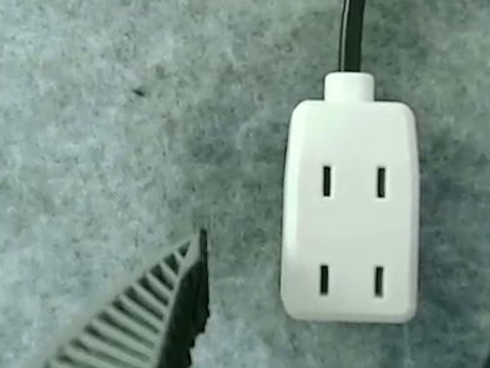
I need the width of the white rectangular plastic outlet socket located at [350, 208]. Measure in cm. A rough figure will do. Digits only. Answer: 3
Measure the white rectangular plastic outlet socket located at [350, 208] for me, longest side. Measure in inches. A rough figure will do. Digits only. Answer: 2
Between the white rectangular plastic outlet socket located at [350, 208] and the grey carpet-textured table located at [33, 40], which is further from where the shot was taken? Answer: grey carpet-textured table
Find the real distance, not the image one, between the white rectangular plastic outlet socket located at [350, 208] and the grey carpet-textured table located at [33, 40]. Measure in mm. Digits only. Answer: 93
